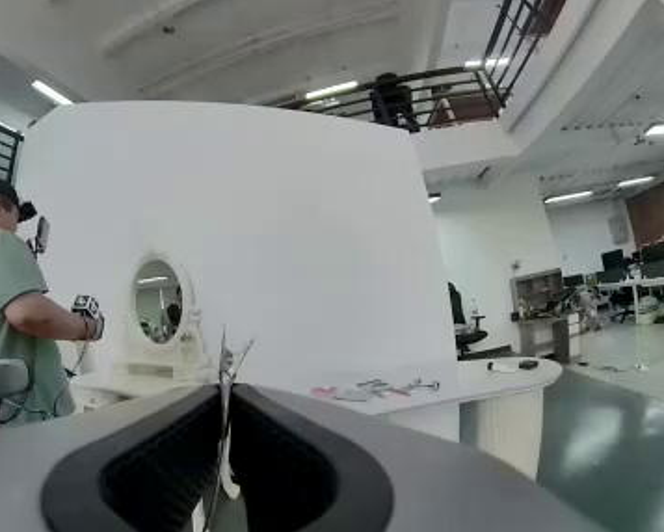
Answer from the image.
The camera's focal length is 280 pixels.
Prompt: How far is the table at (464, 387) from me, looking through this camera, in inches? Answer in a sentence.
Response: The distance between the lens and the table at (464, 387) is 42.2 in.

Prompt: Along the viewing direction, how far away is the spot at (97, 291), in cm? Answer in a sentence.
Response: The distance between the lens and the spot at (97, 291) is 166.1 cm.

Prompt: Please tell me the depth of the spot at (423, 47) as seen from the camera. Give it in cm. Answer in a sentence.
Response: The spot at (423, 47) appears at a camera distance of 455.1 cm.

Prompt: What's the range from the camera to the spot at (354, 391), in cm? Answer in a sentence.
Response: The spot at (354, 391) is at a depth of 119.1 cm.

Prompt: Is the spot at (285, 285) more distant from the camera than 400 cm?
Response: no

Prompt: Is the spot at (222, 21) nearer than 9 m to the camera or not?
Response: yes

